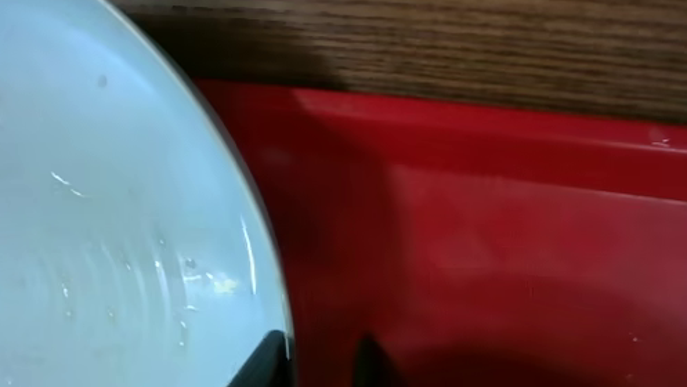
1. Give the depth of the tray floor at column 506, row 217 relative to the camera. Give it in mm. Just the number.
109
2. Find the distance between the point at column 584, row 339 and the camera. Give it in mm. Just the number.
110
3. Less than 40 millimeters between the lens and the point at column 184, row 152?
no
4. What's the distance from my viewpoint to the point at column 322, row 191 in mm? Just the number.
117
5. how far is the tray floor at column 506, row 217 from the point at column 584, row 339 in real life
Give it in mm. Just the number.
35
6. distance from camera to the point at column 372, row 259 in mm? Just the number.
117
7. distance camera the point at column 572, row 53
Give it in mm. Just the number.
103
